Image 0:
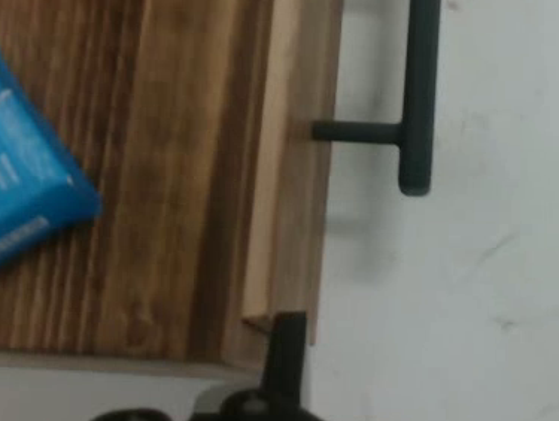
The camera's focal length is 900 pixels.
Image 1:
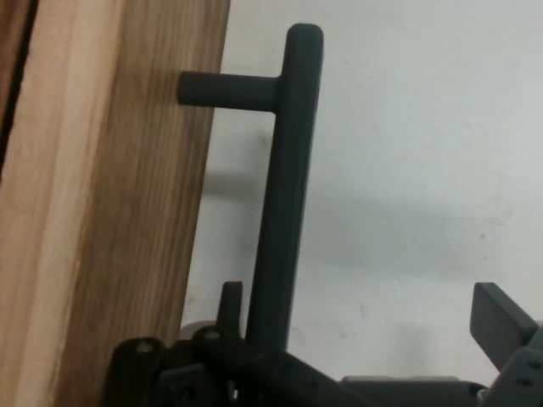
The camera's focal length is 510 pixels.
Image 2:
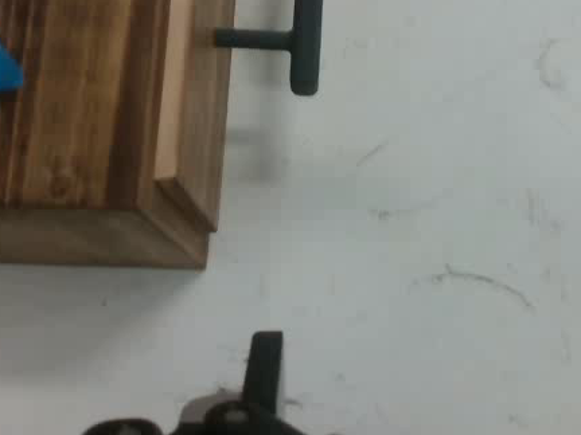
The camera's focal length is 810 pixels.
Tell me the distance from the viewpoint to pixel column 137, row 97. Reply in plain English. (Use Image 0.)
35.9 cm.
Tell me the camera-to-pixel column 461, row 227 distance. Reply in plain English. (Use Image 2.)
Close to 46.2 cm.
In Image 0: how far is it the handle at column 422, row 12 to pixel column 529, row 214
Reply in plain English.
Roughly 12.0 cm.
